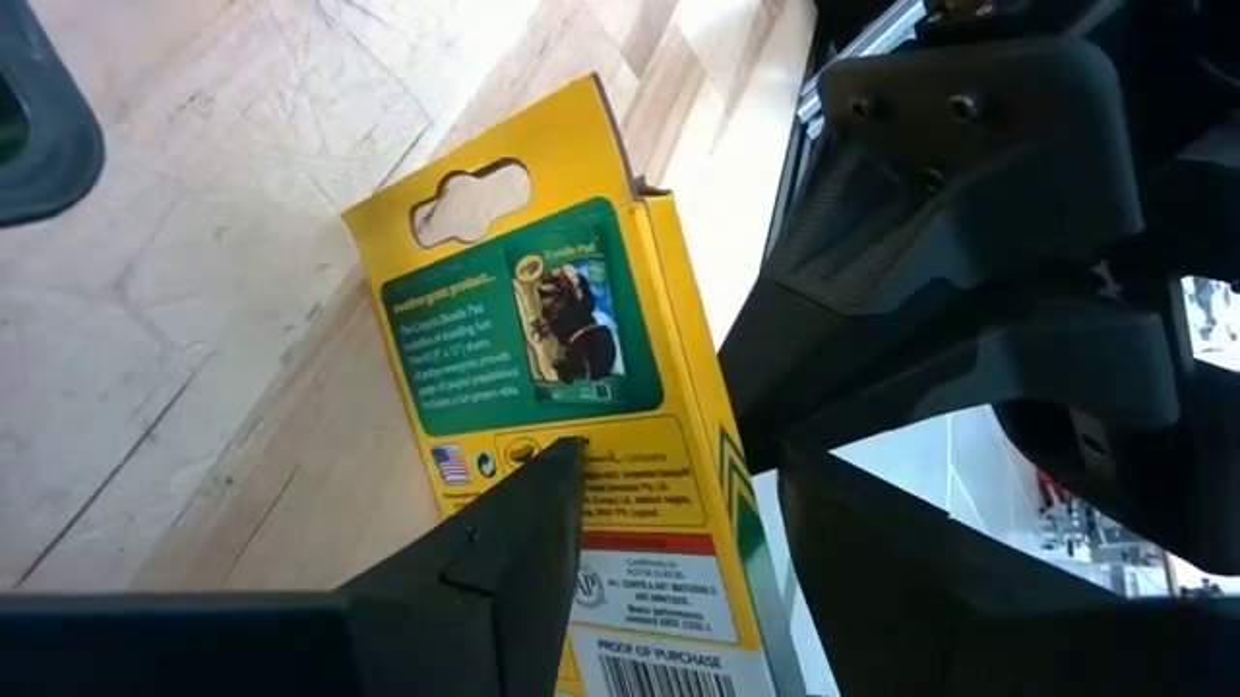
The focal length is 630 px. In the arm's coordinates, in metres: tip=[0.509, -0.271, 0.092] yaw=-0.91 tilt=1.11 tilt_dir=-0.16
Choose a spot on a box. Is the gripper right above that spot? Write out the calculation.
Box: pixel (539, 303)
Spot straight below the gripper: (453, 484)
Gap right in the picture: about -0.023 m (measured in the arm's xy plane; from this camera angle, the point appears right of the landing spot)
Gap up in the picture: about 0.026 m
Picture right, in the arm's axes = (cos(yaw), sin(yaw)) = (cos(-0.91), sin(-0.91)) = (0.614, -0.790)
Picture up, in the arm's axes = (-sin(yaw), cos(yaw)) = (0.790, 0.614)
Move = gap right * picture right + gap up * picture up = -0.023 * (0.614, -0.790) + 0.026 * (0.790, 0.614) = (0.006, 0.034) m
Target = tip + move = (0.509, -0.271) + (0.006, 0.034) = (0.515, -0.237) m
Distance to move = sqrt(0.006^2 + 0.034^2) = 0.035 m
Lined up (within 0.02 m)? 0.035 >= 0.02, so no
